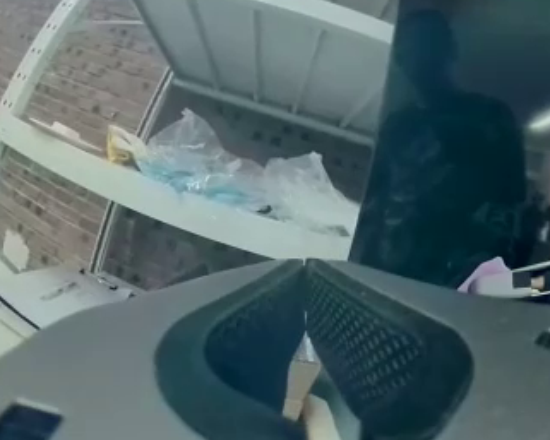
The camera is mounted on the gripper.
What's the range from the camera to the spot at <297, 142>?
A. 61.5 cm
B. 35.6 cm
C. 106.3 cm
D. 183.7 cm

C.

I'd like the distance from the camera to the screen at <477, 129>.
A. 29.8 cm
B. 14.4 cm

A.

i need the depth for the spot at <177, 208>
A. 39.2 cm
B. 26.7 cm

A.

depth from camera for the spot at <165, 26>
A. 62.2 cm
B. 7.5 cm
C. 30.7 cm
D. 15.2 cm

A.

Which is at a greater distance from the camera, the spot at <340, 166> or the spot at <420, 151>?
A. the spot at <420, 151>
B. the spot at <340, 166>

B.

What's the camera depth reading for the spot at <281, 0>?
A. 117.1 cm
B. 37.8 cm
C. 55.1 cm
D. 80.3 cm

B.

